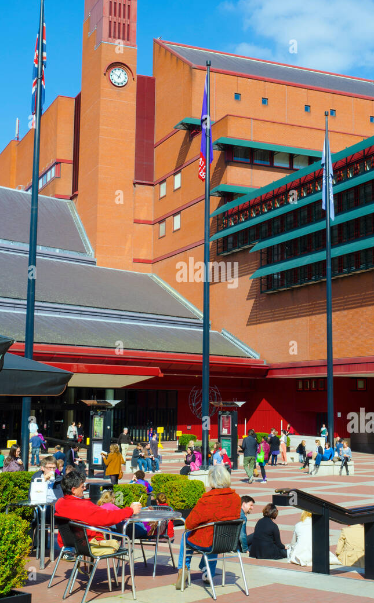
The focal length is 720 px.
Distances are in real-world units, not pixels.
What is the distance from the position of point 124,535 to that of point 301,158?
150 feet

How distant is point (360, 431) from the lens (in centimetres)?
4156

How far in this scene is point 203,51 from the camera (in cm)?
6029

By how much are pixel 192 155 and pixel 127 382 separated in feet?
60.1

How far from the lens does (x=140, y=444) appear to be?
29.2m

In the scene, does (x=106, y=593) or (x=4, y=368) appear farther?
(x=4, y=368)

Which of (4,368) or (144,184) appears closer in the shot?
(4,368)

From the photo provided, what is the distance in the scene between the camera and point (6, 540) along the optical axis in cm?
609

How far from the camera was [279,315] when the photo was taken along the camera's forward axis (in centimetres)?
4402

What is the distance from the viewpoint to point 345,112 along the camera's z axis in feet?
184

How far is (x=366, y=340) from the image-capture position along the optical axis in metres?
36.8

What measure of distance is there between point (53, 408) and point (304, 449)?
608 inches

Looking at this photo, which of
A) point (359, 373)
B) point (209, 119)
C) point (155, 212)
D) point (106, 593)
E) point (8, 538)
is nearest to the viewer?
point (8, 538)

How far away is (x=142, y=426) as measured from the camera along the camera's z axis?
4264 centimetres

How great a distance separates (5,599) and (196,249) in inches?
1763

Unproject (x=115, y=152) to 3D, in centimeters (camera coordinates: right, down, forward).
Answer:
(-546, -1141, 5562)

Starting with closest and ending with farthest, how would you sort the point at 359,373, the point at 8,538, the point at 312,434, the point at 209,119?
the point at 8,538 → the point at 209,119 → the point at 359,373 → the point at 312,434

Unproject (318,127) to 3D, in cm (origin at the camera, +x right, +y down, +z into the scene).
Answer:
(1002, -1330, 5512)

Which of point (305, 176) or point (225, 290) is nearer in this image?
point (305, 176)

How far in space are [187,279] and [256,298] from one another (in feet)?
25.1

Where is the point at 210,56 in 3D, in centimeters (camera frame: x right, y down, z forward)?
(195, -2012, 5937)

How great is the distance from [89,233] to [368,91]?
1099 inches

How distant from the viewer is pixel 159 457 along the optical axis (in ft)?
102
